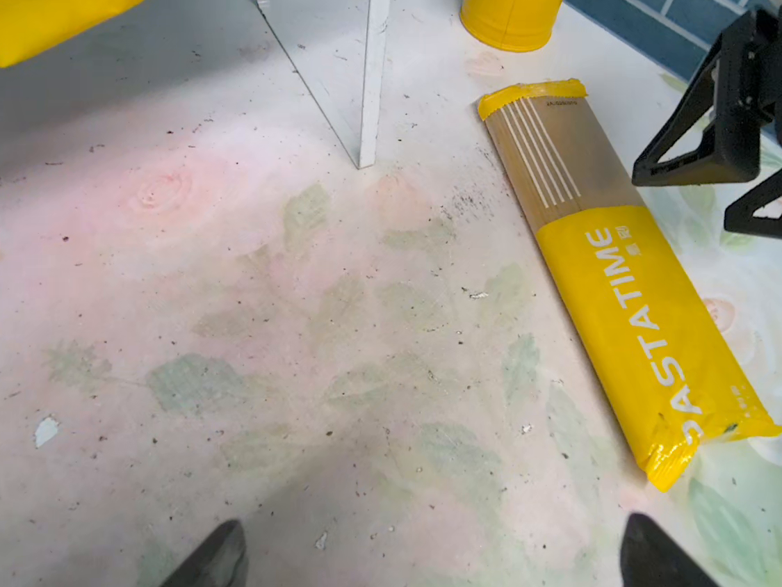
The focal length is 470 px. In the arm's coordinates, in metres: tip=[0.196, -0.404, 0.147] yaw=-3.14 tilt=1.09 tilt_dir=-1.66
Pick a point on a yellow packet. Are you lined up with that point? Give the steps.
Yellow packet: at (678, 388)
Where the gripper would land if lowered straight down: (372, 584)
Gap right in the image ≈ 0.155 m
Gap up in the image ≈ 0.081 m
Image right, in the arm's axes = (cos(yaw), sin(yaw)) = (cos(-3.14), sin(-3.14)) = (-1.000, -0.002)
Image up, in the arm's axes = (-sin(yaw), cos(yaw)) = (0.002, -1.000)
Move = gap right * image right + gap up * image up = 0.155 * (-1.000, -0.002) + 0.081 * (0.002, -1.000) = (-0.155, -0.081) m
Goal = tip + move = (0.196, -0.404) + (-0.155, -0.081) = (0.041, -0.485) m
Length of the move = sqrt((-0.155)^2 + (-0.081)^2) = 0.175 m
Lined up (within 0.02 m)? 0.175 >= 0.02, so no
